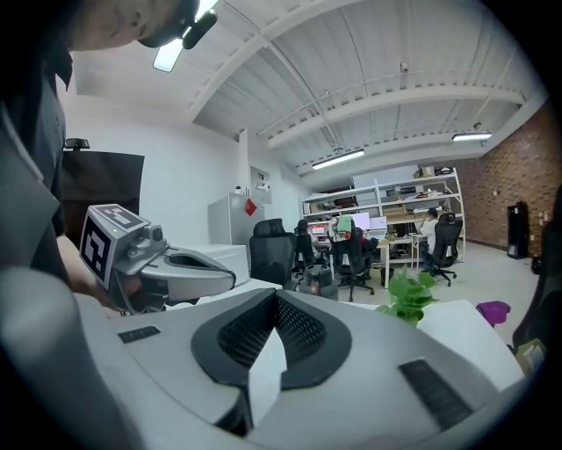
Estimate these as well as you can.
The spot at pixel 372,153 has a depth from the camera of 2538 mm.
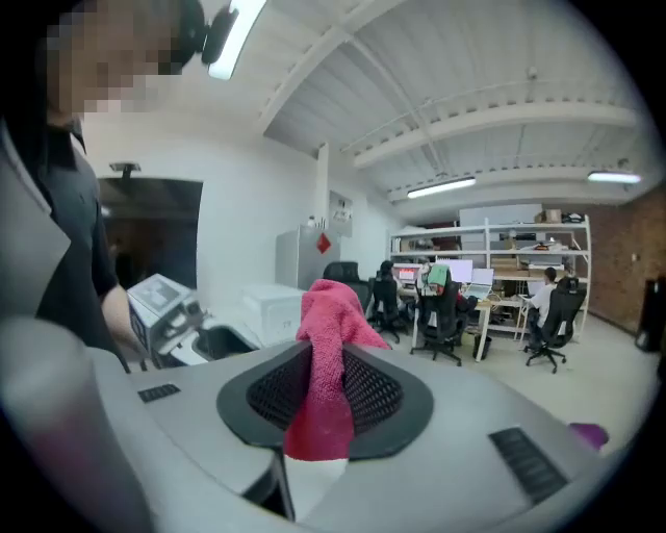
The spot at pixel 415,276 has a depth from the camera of 2590 mm.
